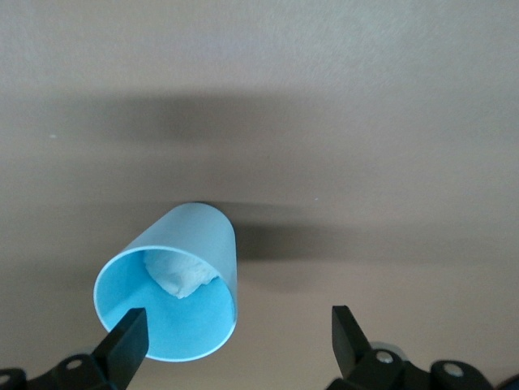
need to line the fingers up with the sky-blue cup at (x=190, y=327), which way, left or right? left
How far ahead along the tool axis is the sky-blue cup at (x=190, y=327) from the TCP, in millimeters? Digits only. 29
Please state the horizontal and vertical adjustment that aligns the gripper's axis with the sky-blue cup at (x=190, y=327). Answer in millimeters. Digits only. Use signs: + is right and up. (-33, -25)
